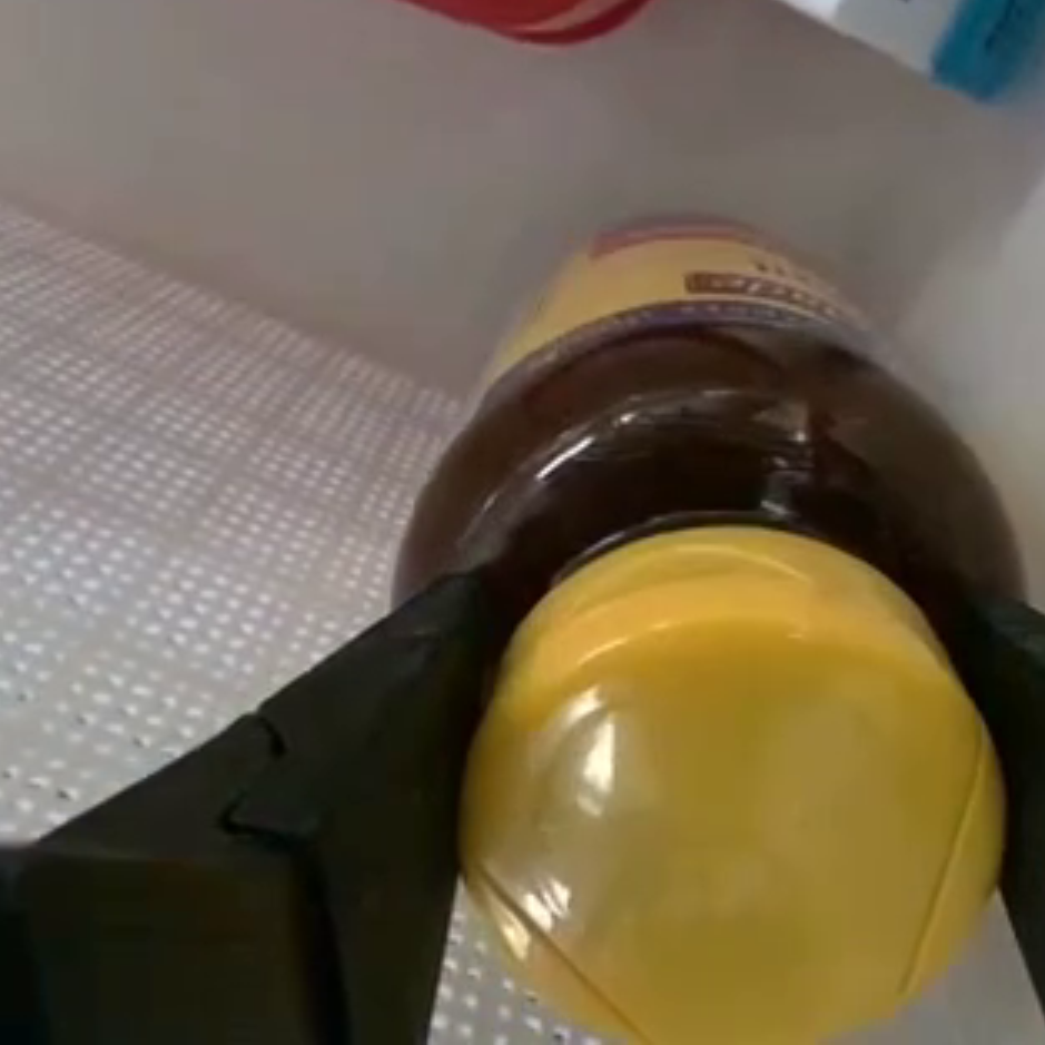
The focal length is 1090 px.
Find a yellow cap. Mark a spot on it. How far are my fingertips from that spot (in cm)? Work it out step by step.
Where the fingertips would meet: at (734, 642), depth ≈ 11.0 cm
Yellow cap: at (709, 565), depth ≈ 8.4 cm
Ahead = object depth - fingertip depth = 8.4 - 11.0 = -2.6 cm
Right of the fingertips ≈ -0.4 cm
Down from the fingertips ≈ -1.0 cm
Straight-line distance = √(ahead² + right² + down²) = √((-2.6)² + (-0.4)² + (-1.0)²) = 2.8 cm
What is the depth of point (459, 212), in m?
0.24
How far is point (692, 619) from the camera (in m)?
0.08
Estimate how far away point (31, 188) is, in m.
0.25
